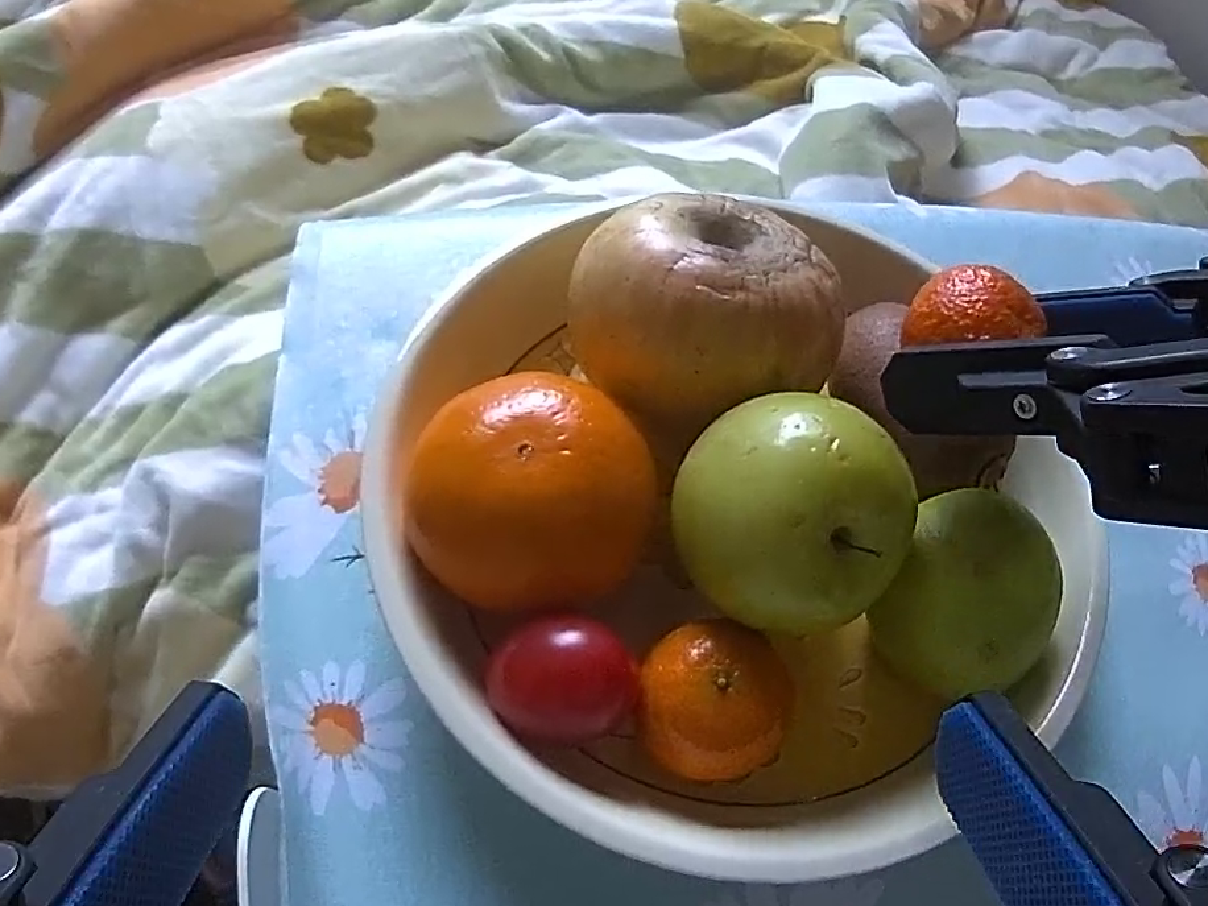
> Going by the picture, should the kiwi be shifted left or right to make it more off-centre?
right
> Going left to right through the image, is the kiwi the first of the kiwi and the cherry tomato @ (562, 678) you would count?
no
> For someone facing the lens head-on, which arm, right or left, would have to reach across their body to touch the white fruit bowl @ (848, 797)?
right
